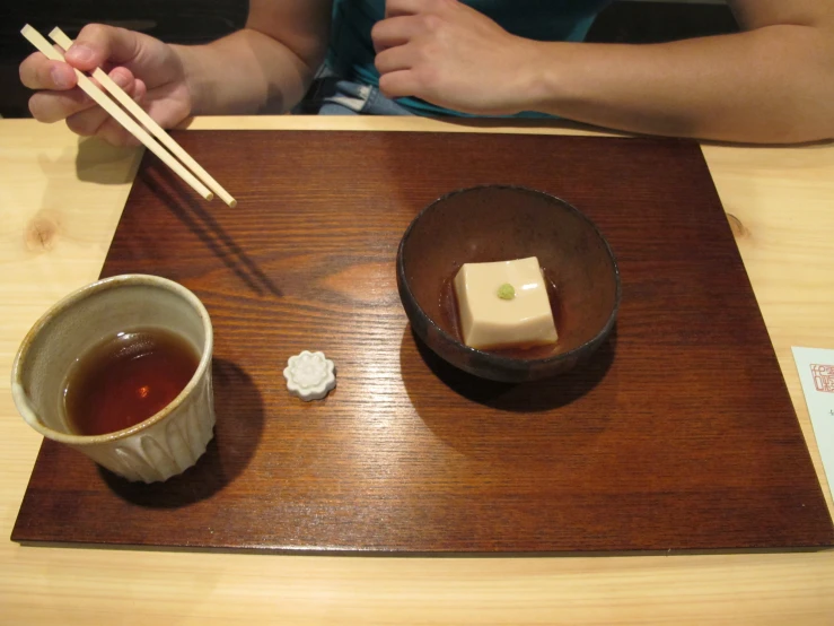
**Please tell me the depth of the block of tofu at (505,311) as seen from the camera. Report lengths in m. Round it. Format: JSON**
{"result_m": 0.44}

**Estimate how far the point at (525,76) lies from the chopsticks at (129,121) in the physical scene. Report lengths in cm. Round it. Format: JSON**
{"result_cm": 29}

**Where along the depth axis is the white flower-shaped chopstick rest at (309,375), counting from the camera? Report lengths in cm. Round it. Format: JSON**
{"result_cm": 45}

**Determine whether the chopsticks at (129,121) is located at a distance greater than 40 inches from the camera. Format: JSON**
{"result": false}

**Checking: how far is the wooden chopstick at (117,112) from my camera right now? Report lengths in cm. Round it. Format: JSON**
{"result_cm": 48}

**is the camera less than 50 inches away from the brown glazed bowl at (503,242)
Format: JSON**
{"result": true}

